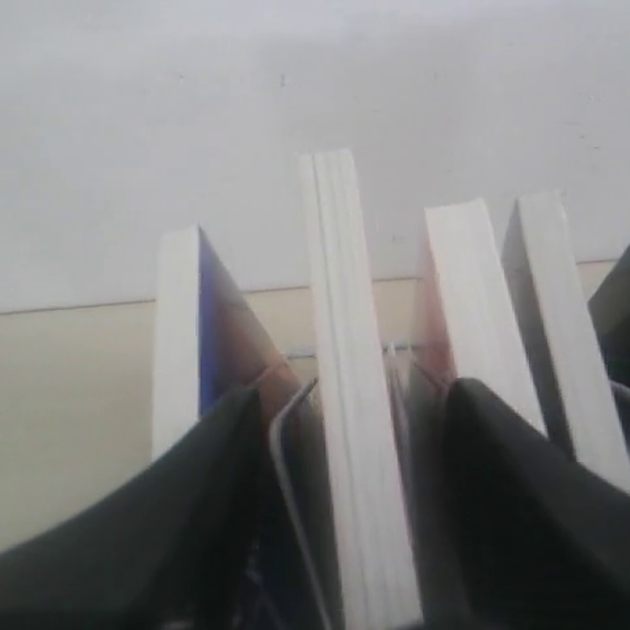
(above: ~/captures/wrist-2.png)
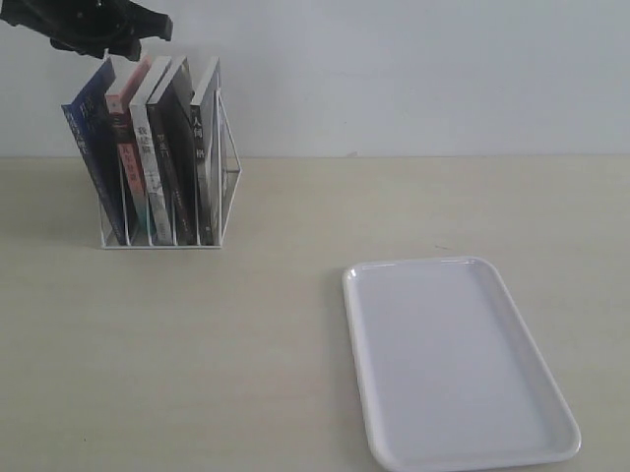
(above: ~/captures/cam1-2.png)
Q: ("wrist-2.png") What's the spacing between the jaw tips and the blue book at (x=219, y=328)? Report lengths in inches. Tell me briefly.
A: From the fingertips, the distance to the blue book at (x=219, y=328) comes to 3.1in.
